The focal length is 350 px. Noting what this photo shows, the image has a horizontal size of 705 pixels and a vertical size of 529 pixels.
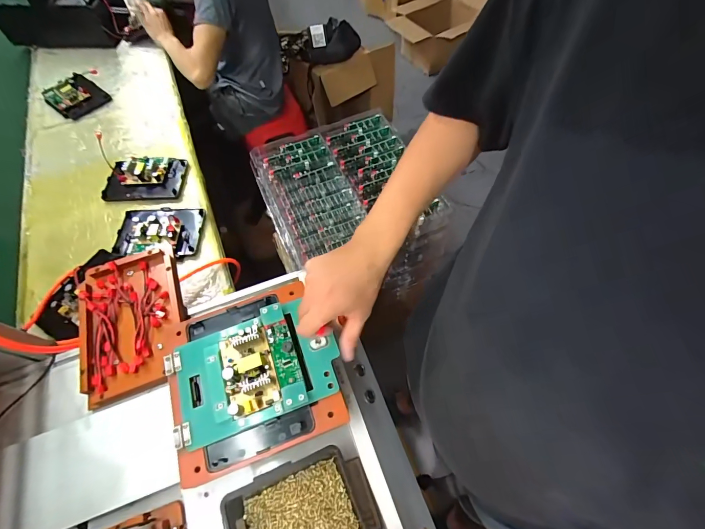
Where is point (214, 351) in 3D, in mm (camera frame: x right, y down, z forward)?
(-177, 112, 445)

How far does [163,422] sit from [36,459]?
0.512ft

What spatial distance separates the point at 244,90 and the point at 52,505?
1293mm

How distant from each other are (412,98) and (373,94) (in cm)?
59.2

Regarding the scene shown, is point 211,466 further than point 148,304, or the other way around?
point 148,304

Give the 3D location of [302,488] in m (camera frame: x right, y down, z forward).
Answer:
(-0.058, 0.259, 0.402)

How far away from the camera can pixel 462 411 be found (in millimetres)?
320

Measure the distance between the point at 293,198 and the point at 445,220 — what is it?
359 millimetres

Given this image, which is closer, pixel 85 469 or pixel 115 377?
pixel 85 469

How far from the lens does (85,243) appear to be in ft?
2.568

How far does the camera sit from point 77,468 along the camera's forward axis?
1.418 ft

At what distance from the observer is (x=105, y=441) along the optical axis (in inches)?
17.61

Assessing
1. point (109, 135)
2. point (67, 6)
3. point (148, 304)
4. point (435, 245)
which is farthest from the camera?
point (67, 6)

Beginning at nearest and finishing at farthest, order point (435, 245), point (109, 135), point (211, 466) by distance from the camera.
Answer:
point (211, 466) < point (435, 245) < point (109, 135)

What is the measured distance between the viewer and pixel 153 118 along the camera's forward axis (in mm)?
1003

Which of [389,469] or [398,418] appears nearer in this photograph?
[389,469]

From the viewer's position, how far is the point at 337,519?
1.277 ft

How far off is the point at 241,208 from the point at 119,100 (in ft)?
1.805

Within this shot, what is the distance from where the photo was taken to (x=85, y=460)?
0.438 m

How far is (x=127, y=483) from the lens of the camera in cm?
42.3

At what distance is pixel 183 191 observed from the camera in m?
0.842

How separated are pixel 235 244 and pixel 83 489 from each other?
1.019 meters

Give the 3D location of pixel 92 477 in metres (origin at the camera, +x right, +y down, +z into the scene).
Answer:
(-0.320, 0.262, 0.427)
